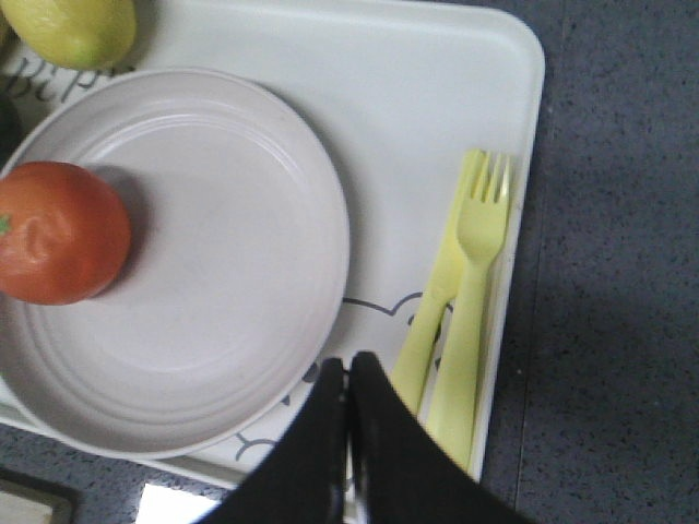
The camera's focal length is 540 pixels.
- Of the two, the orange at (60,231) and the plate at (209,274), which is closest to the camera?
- The orange is closer.
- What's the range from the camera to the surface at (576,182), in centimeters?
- The camera is 27.6 cm from the surface at (576,182).
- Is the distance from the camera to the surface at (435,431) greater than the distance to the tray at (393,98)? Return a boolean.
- false
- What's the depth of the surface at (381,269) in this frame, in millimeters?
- It's roughly 277 mm from the lens.
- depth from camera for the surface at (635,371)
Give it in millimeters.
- 252 mm.
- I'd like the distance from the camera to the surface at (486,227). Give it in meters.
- 0.264 m or so.
